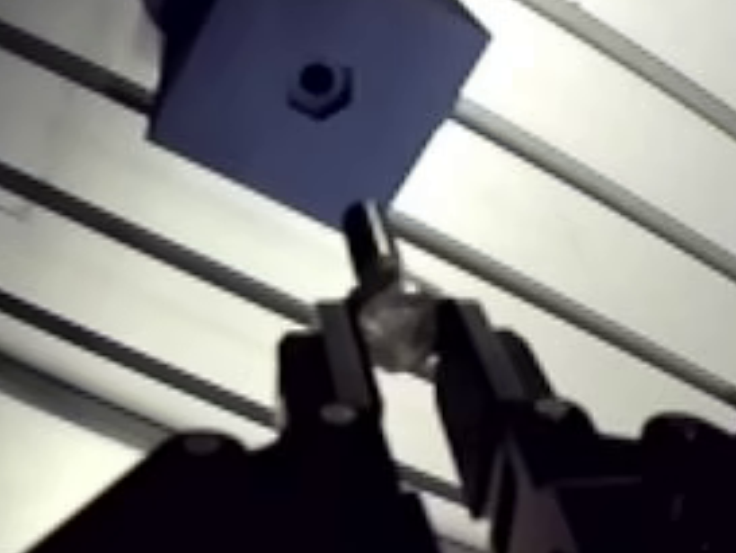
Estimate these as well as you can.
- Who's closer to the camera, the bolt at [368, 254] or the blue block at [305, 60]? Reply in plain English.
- It looks like the bolt is nearer.
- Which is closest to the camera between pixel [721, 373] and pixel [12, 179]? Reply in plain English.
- That would be pixel [12, 179].
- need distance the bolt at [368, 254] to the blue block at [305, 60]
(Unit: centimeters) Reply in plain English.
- That's roughly 10.6 centimeters.
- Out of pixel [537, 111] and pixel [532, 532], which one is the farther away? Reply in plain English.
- I think pixel [537, 111].
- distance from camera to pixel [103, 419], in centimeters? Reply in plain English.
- Depth: 41.1 centimeters.
